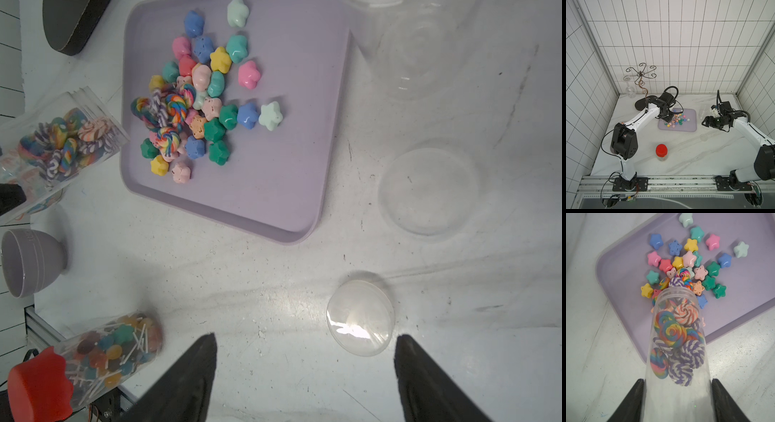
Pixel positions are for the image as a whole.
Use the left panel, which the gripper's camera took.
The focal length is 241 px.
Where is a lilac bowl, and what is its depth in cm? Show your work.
Pixel: (26, 259)
Opposite edges: (34, 230), (34, 292)
Size in pixels = 292 - 230 = 62 px
Physical size ≈ 10.3 cm
Depth = focal length * physical size / size in pixels = 241 * 10.3 / 62 = 40.0 cm
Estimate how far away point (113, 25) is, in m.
0.345
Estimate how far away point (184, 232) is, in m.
0.307
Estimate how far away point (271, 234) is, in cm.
23.9
